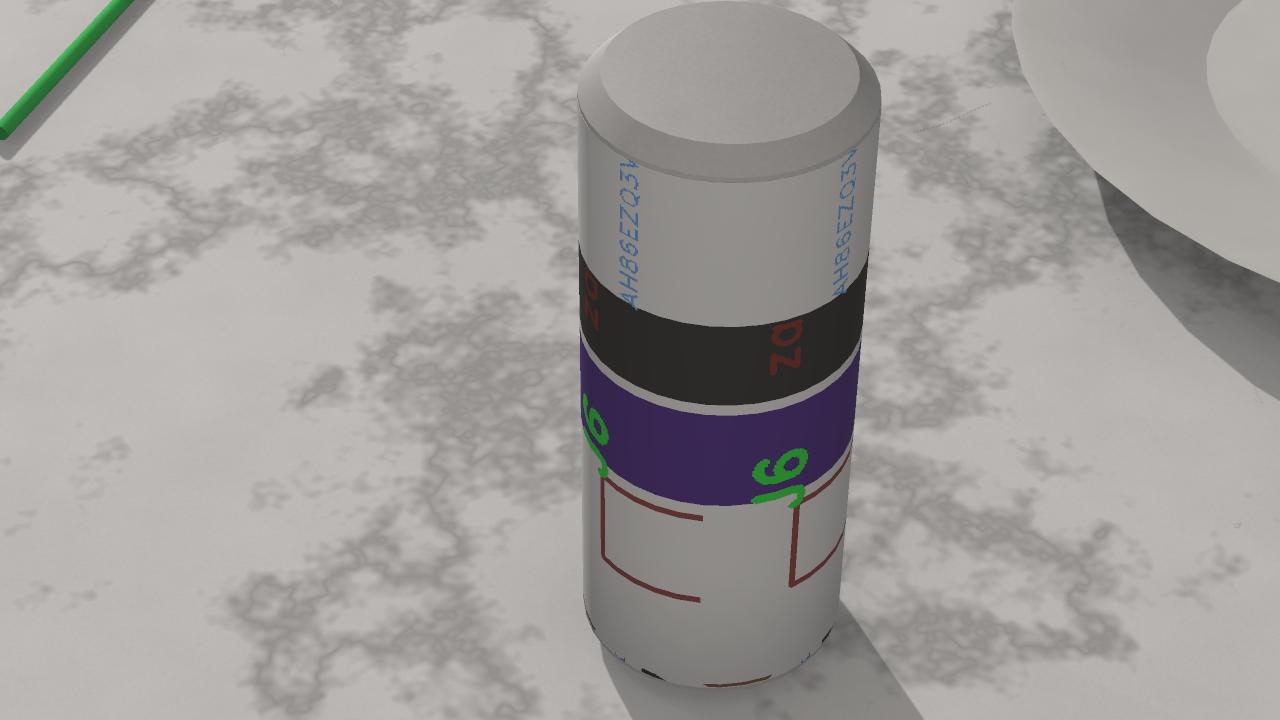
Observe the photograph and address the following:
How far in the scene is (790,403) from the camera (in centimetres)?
43.0

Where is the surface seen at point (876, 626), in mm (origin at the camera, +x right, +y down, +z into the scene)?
(49, 55, 495)

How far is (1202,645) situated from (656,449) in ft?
0.434

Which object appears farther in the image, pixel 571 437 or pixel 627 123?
pixel 571 437

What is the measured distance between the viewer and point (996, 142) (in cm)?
63.0

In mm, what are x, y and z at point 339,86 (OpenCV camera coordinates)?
(-82, -74, 648)

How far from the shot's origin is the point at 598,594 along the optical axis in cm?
47.8

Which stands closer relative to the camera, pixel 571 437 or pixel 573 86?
pixel 571 437

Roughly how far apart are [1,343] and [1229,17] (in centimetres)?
34.7

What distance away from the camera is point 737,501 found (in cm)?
44.2

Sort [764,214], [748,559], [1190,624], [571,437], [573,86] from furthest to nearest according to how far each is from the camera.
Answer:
[573,86] > [571,437] > [1190,624] > [748,559] > [764,214]

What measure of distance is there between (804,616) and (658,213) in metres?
0.106

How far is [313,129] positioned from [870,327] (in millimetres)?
164

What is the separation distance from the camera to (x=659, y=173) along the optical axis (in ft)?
1.305

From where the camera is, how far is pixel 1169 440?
0.540m

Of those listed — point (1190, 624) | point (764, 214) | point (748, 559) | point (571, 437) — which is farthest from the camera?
point (571, 437)

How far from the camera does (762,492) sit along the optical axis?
0.442m

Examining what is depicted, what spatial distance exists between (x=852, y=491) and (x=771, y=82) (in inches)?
5.60

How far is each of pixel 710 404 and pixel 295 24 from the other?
288 mm

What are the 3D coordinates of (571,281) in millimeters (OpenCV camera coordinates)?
(-17, -19, 583)

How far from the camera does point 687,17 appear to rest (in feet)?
1.395

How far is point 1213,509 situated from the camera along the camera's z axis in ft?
1.715
